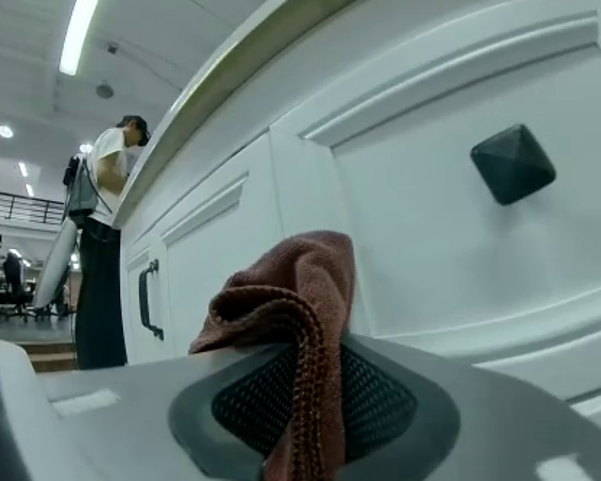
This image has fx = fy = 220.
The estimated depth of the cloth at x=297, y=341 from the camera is 3.9 in.
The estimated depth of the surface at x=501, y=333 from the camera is 2.9 in.
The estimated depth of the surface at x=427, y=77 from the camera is 3.8 in.
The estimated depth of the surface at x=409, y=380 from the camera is 2.4 in.
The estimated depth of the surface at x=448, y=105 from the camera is 3.8 in.
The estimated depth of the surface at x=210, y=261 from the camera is 9.1 in.
